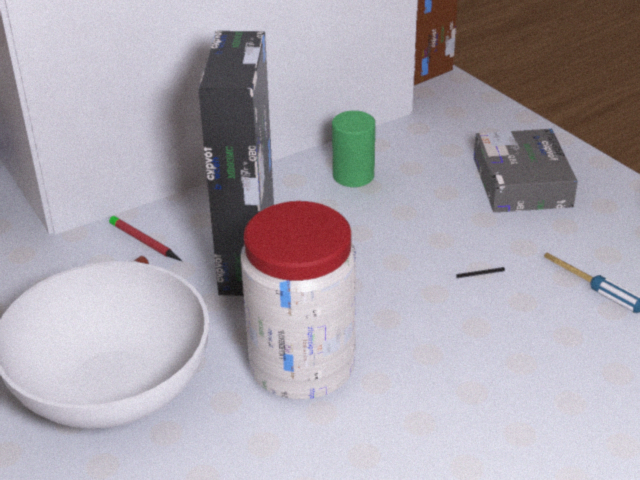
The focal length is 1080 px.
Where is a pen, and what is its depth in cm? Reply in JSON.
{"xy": [143, 238], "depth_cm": 89.2}
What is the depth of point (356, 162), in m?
0.94
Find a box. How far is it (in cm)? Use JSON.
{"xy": [235, 145], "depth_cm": 75.5}
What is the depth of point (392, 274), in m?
0.86
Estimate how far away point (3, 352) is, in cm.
73.9
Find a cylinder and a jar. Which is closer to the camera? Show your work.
Cylinder: pixel (353, 148), depth ≈ 92.9 cm
Jar: pixel (299, 299), depth ≈ 69.1 cm
Compare the depths: 69.1 < 92.9
Closer to the camera: jar
